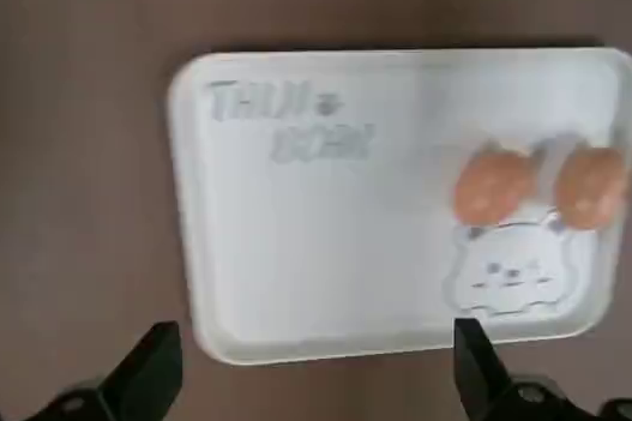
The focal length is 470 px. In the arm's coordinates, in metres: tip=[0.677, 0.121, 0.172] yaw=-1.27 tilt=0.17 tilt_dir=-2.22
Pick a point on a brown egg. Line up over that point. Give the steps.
Brown egg: pixel (591, 184)
Going straight down, the gripper lands at: (310, 179)
Error right in the picture ≈ 0.186 m
Error up in the picture ≈ -0.003 m
Picture right, in the arm's axes = (cos(yaw), sin(yaw)) = (cos(-1.27), sin(-1.27)) = (0.296, -0.955)
Picture up, in the arm's axes = (-sin(yaw), cos(yaw)) = (0.955, 0.296)
Move = error right × picture right + error up × picture up = 0.186 × (0.296, -0.955) + (-0.003) × (0.955, 0.296) = (0.052, -0.179) m
Goal = tip + move = (0.677, 0.121) + (0.052, -0.179) = (0.729, -0.058) m
Distance to move = √(0.052² + (-0.179)²) = 0.186 m
Lined up before the move (within 0.02 m)? 0.186 ≥ 0.02, so no
